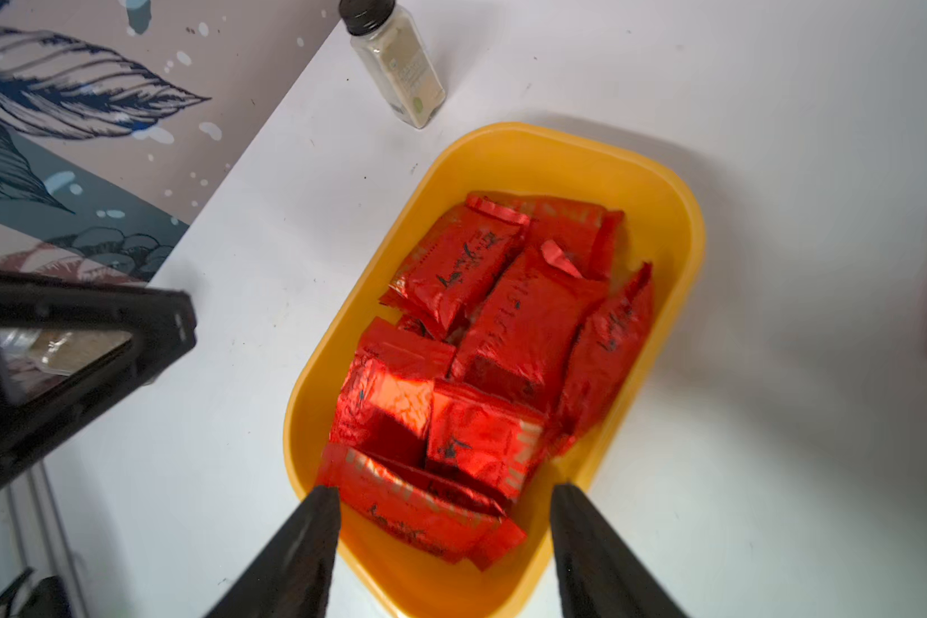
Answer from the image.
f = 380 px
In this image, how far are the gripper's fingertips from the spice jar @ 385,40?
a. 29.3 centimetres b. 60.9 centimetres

a

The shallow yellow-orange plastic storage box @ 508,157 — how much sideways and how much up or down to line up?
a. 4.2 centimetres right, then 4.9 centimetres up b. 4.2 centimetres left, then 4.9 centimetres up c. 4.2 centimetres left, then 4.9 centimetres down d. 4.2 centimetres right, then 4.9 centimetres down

a

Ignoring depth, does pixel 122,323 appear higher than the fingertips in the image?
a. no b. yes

b

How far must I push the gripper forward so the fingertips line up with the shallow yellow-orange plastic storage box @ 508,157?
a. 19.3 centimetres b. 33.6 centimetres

a

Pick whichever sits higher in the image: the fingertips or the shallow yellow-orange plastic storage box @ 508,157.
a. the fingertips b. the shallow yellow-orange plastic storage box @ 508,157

b

